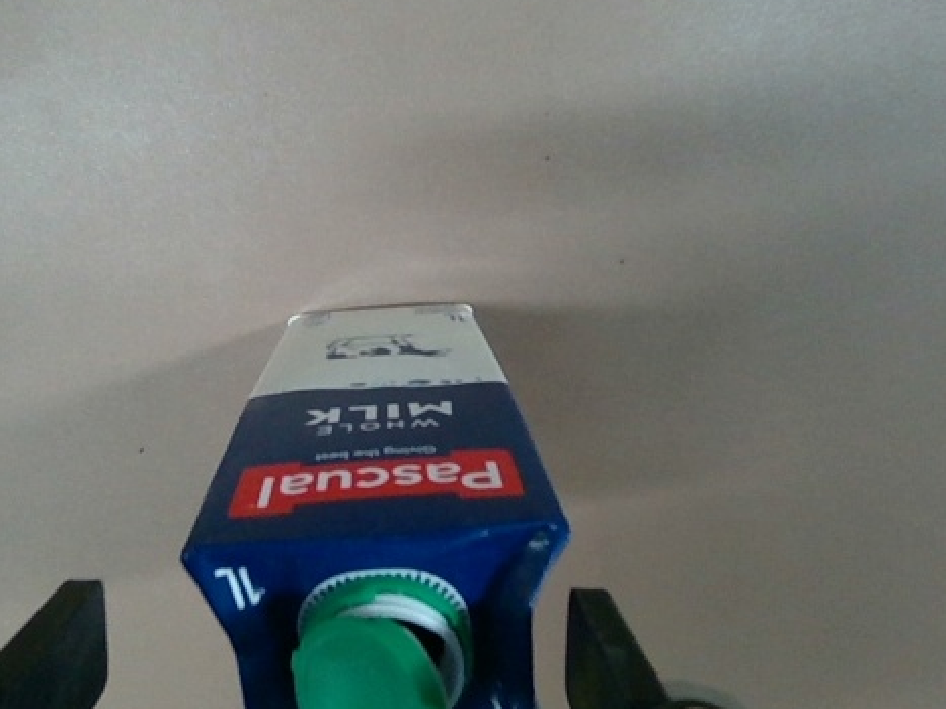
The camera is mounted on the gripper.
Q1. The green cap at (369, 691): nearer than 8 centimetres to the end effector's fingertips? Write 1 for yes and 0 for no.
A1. 1

